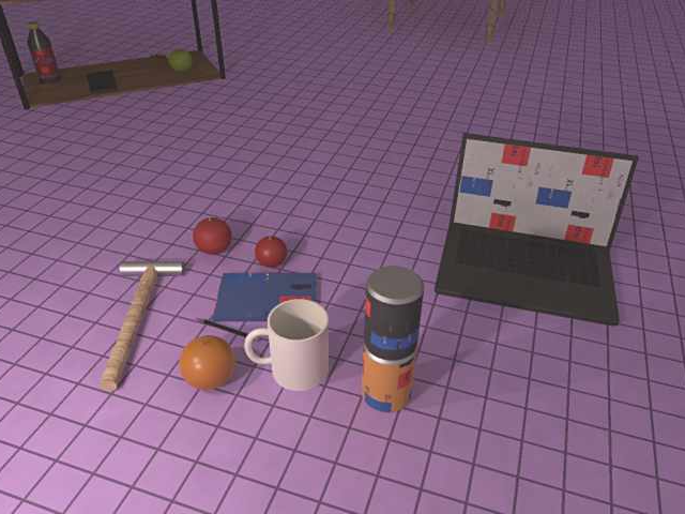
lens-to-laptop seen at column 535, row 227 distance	1156 mm
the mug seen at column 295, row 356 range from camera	829 mm
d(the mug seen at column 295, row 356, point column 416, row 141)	865 mm
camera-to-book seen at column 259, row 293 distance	1034 mm
